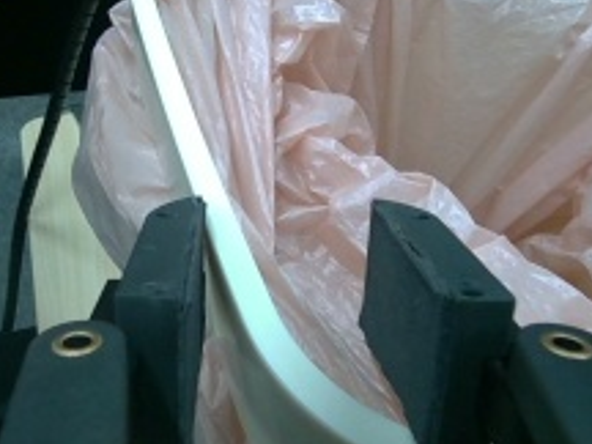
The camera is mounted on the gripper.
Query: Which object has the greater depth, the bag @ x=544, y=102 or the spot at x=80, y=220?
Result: spot at x=80, y=220
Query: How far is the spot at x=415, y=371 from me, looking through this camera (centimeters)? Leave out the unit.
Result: 8
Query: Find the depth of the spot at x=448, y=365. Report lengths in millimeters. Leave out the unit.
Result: 76
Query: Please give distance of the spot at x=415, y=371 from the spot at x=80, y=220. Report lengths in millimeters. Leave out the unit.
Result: 461
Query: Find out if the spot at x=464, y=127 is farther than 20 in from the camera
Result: No.
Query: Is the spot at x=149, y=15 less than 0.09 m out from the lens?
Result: No.
